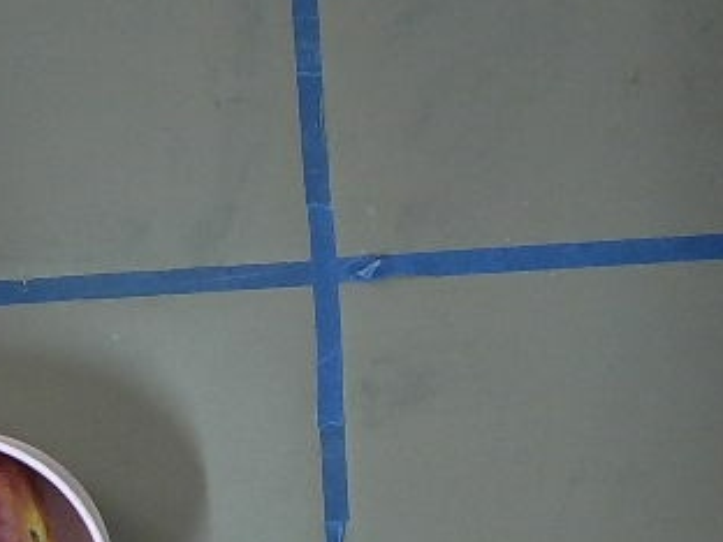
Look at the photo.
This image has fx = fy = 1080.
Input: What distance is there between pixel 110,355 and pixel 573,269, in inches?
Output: Around 7.2 inches.
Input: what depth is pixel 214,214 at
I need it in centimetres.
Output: Around 41.2 centimetres.
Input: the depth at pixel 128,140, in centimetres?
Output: Around 40.9 centimetres.
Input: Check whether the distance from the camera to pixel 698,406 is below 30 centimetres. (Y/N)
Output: N.
